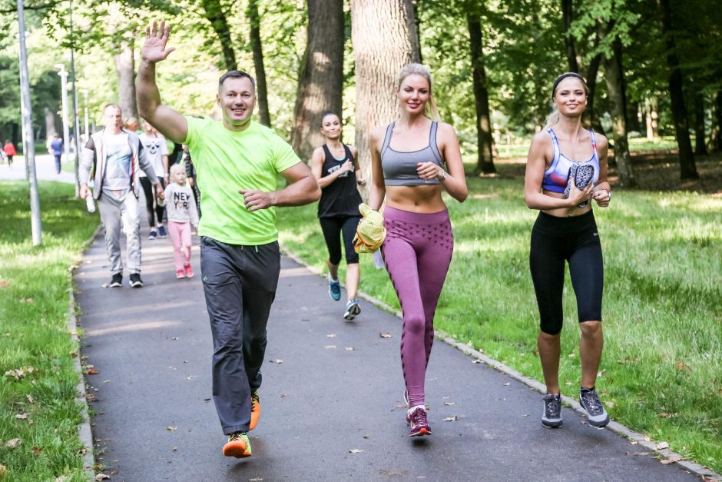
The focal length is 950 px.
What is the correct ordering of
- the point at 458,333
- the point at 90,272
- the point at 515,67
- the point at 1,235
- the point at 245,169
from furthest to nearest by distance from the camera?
the point at 515,67, the point at 1,235, the point at 90,272, the point at 458,333, the point at 245,169

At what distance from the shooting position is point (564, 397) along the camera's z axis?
6.34m

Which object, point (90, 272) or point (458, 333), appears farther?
point (90, 272)

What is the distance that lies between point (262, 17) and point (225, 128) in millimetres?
25184

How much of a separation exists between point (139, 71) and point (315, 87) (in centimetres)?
1851

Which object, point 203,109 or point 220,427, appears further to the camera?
point 203,109

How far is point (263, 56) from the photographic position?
3241 centimetres

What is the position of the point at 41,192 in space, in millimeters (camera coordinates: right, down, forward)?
(-10865, -1643, 32312)

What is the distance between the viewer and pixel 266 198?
16.1 ft

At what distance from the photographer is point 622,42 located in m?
23.9

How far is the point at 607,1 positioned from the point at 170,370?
18.7 meters

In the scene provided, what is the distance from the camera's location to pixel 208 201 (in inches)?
207

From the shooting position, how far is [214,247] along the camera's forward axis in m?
5.20

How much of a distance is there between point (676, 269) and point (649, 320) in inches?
109

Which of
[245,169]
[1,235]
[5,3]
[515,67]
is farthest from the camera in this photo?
[515,67]

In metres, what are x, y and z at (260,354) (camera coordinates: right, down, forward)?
(-0.58, 0.66, 5.54)

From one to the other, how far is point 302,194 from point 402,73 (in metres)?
1.08

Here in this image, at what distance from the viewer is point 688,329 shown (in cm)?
778

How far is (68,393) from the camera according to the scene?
21.1 feet

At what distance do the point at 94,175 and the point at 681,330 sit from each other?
724 centimetres

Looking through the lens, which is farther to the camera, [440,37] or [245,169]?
[440,37]

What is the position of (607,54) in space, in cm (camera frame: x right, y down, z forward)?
(610, -461, 2348)

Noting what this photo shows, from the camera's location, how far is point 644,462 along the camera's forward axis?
5.00m
